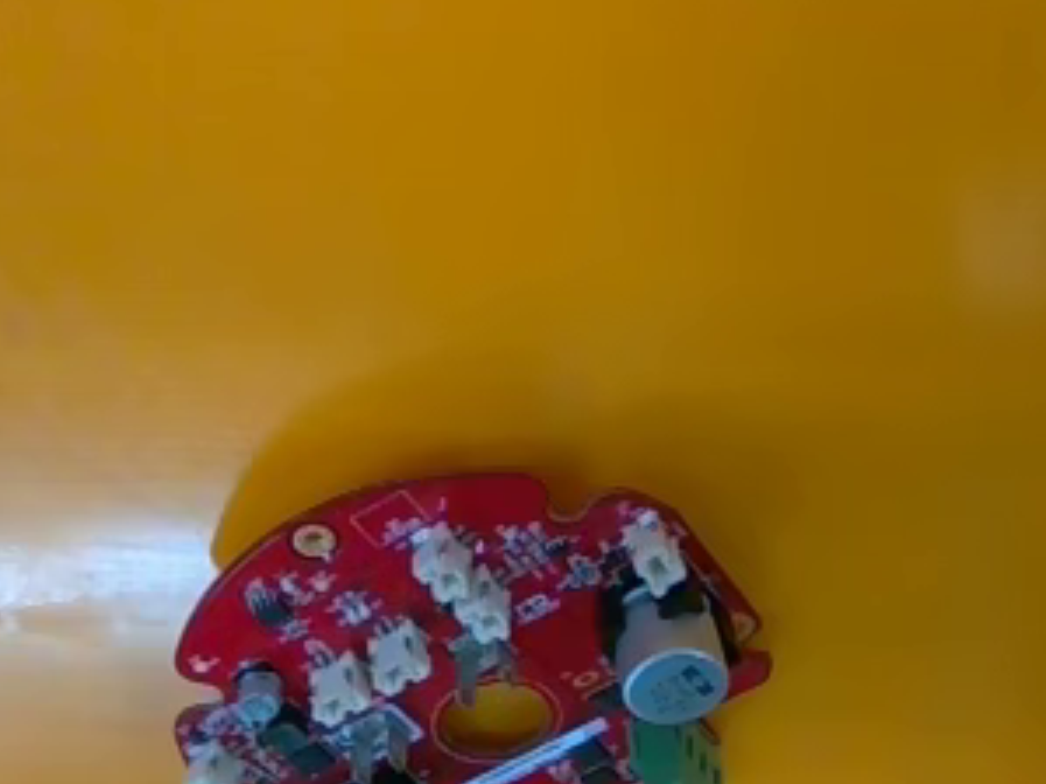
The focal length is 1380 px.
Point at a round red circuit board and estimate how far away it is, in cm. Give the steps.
Position in the image: (477, 677)
Edges: (183, 759), (746, 606)
Apparent size = sqrt((746 - 183)**2 + (759 - 606)**2) = 583 px
Real size ~ 9.3 cm
Distance = focal length * real size / apparent size = 1380 * 9.3 / 583 = 22.0 cm
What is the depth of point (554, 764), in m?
0.230
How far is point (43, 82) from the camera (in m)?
0.188
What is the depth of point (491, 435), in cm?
21.2
